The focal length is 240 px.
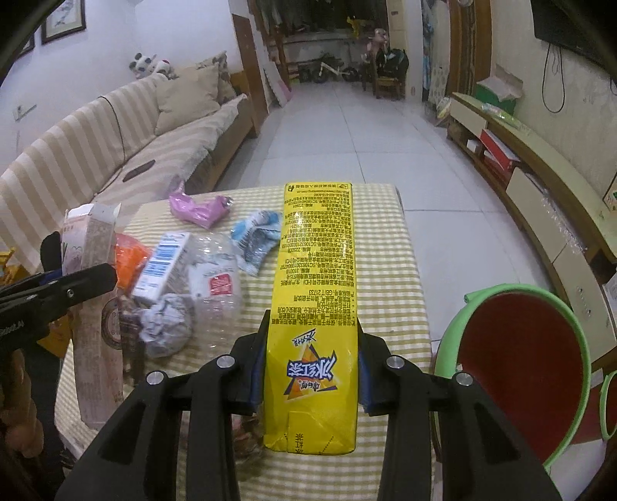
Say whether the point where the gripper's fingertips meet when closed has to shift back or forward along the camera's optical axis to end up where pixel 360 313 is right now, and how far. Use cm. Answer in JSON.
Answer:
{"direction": "forward", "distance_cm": 10.9}

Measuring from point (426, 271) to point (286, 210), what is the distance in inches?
30.99

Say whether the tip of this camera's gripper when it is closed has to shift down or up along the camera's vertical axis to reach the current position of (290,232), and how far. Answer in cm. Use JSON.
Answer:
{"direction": "up", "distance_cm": 4.9}

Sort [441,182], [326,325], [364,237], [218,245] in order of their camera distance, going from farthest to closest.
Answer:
[441,182]
[364,237]
[218,245]
[326,325]

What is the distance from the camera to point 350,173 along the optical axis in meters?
1.206

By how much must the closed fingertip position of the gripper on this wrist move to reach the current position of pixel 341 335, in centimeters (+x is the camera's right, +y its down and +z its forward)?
(1.2, -0.7, -4.1)

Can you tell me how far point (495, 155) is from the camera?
88.0 cm

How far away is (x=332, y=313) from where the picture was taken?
9.2 centimetres

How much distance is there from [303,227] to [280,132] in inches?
75.38

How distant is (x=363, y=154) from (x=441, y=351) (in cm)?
138.2

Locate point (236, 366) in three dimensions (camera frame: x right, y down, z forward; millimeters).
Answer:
(-25, 37, 74)

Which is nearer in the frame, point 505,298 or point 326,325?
point 326,325

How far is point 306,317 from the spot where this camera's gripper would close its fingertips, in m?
0.040

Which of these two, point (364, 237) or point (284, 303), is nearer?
point (284, 303)

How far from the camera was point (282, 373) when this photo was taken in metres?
0.083

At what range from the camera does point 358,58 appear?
2976mm

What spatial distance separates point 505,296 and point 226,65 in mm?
1896

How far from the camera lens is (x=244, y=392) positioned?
0.216 feet

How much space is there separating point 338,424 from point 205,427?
50 millimetres

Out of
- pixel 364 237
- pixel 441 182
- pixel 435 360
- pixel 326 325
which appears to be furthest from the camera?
pixel 441 182

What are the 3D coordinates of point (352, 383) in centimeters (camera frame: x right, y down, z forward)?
(1.7, 4.7, 8.0)

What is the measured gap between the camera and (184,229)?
1.174ft

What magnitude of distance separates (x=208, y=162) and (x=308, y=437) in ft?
3.395

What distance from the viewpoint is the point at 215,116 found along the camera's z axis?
3.525 ft

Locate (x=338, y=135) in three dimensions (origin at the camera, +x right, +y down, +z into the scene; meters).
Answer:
(0.217, -0.908, 1.559)

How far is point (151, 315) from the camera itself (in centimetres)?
20.5

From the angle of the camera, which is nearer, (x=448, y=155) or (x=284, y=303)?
(x=284, y=303)
